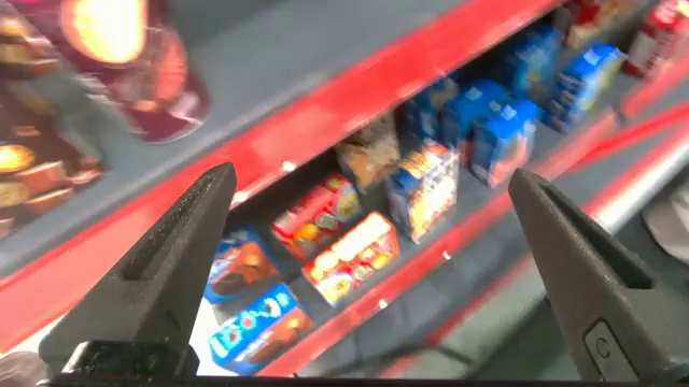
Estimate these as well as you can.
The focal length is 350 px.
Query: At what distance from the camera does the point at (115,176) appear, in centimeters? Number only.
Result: 25
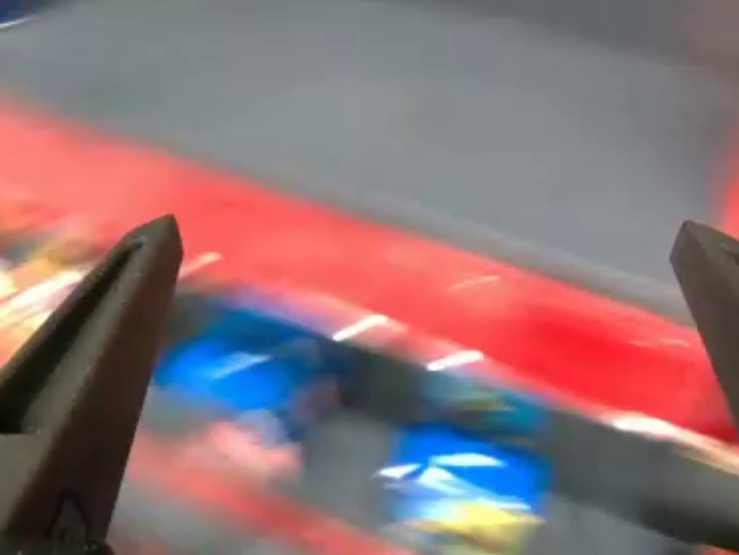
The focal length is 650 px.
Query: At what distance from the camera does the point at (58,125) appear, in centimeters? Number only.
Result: 28
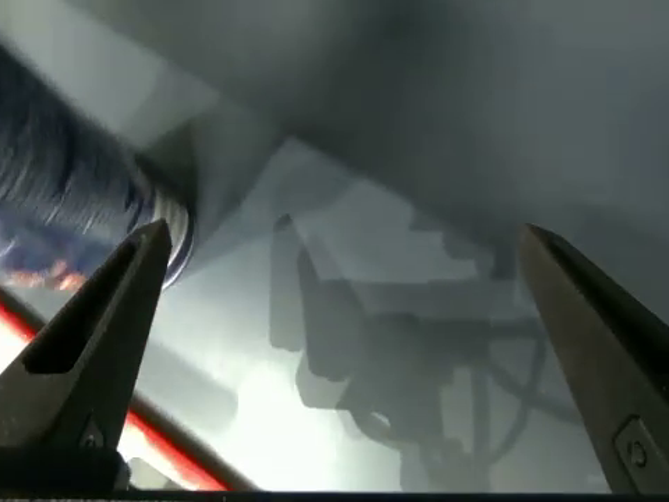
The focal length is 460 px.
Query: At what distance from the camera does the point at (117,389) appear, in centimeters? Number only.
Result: 9
